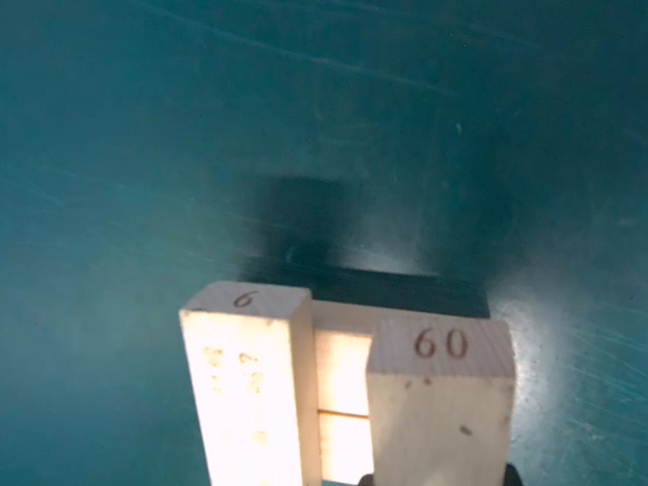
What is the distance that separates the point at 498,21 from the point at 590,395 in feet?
0.325

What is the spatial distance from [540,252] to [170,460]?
0.145 m

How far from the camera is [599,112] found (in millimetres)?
84

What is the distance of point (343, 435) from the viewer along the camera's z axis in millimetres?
117

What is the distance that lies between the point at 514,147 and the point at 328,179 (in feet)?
0.156

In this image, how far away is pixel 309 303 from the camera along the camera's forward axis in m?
0.103

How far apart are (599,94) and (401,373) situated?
7.5 centimetres

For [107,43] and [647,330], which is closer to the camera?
[647,330]

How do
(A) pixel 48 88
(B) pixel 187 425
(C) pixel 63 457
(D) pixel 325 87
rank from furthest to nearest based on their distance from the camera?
(C) pixel 63 457
(B) pixel 187 425
(A) pixel 48 88
(D) pixel 325 87

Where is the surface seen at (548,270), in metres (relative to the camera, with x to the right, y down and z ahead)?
(0.060, 0.007, 0.099)

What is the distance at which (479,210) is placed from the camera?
100 millimetres

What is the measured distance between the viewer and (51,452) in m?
0.177

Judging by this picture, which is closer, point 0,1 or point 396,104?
point 396,104

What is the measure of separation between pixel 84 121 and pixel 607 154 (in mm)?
132

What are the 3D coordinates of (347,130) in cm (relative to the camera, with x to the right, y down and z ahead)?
(0.7, -2.6, 10.4)

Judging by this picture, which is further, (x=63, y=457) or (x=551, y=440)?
(x=63, y=457)

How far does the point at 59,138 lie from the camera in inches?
5.10

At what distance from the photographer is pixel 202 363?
0.102 m

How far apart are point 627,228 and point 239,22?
0.105 meters

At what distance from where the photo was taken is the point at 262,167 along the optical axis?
0.115m

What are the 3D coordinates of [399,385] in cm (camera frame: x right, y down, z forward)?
(1.2, 2.0, 6.1)

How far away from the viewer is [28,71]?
0.126 m

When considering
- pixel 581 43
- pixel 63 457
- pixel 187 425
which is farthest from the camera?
pixel 63 457
